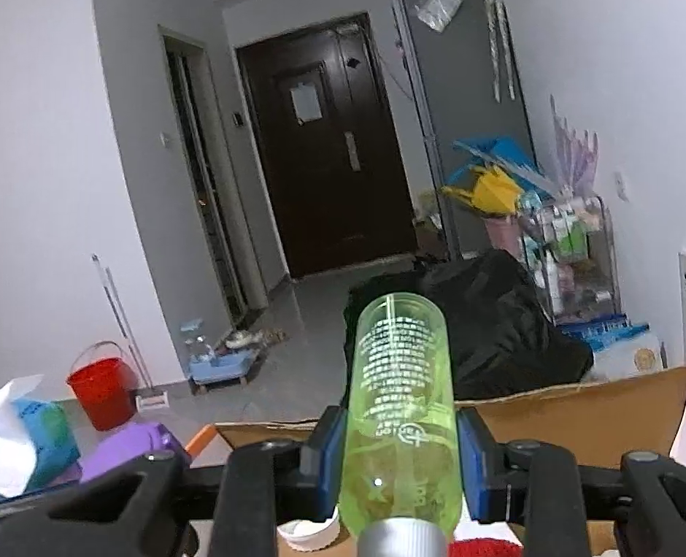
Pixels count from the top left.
Please tell me the depth of the surface at (44, 481) as seen from the camera. I need it in m. Digits only.
Answer:
0.335
Checking: how far is the surface at (591, 484) from my camera right now in m? Digits only.
Answer:
0.084
The surface at (58, 311) — depth in m? Digits only.
Answer:
2.657
Q: distance between the surface at (154, 36) and the surface at (640, 531) in m? Digits only.
Answer:
3.535
Which is the more faraway one, the surface at (640, 531) or the surface at (284, 331)?
Answer:
surface at (284, 331)
